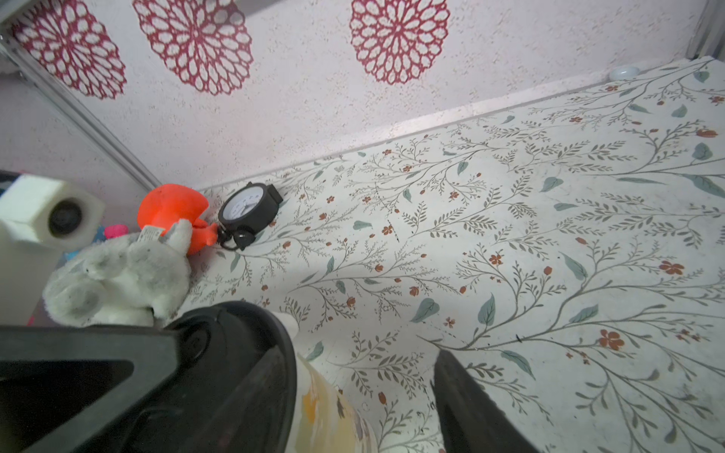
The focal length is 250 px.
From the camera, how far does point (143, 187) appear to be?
2.362 ft

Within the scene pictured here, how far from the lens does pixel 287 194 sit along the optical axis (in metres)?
0.526

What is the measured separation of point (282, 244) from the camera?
0.431m

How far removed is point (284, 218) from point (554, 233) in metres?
0.408

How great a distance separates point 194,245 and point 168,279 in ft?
0.241

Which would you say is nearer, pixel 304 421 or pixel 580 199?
pixel 304 421

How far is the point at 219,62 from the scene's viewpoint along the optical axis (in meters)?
0.508

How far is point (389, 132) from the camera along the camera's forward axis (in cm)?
56.6

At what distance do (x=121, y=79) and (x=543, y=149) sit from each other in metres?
0.829

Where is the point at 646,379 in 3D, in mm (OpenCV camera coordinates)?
(214, 109, 189)

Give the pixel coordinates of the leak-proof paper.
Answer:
[289, 322]

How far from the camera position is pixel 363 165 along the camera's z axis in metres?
0.506

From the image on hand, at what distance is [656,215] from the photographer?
261 millimetres

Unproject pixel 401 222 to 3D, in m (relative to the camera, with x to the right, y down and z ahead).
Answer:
(0.061, 0.000, 0.373)

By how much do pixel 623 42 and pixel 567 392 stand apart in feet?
1.801

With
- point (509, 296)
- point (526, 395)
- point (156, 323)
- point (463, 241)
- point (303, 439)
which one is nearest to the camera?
point (303, 439)

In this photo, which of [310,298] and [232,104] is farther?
[232,104]

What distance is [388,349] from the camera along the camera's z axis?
26.3 cm
